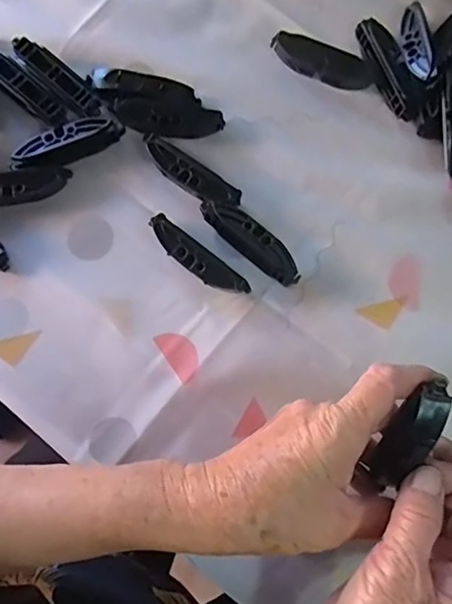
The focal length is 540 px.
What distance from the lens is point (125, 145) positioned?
1.292 ft

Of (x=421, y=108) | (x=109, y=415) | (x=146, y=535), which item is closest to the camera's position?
(x=146, y=535)

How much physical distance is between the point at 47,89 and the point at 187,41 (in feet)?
0.363

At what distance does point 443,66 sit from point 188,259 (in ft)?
0.708

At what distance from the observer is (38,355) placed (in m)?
0.362

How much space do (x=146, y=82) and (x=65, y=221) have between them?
11.4 cm

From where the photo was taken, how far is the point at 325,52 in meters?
0.398

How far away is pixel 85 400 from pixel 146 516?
122 millimetres

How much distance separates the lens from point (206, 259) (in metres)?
0.360

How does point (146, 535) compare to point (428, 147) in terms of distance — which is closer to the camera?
point (146, 535)

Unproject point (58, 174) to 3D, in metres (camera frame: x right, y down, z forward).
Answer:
(-0.115, -0.087, 0.370)

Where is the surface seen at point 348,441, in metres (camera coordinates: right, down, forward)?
(0.060, 0.068, 0.259)

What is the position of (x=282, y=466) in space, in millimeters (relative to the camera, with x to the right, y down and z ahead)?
(28, 80, 258)

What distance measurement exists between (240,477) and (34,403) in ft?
0.550

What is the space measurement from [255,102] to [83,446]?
273 millimetres

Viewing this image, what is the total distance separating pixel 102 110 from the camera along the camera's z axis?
15.28 inches

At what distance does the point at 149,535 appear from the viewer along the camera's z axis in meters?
0.255

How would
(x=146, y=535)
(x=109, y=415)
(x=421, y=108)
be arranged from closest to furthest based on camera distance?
(x=146, y=535), (x=109, y=415), (x=421, y=108)

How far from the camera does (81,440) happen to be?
0.350 m

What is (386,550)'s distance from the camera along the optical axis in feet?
0.815

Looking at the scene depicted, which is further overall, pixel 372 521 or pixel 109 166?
pixel 109 166

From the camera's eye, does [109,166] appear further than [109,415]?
Yes

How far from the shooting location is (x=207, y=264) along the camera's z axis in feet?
1.180
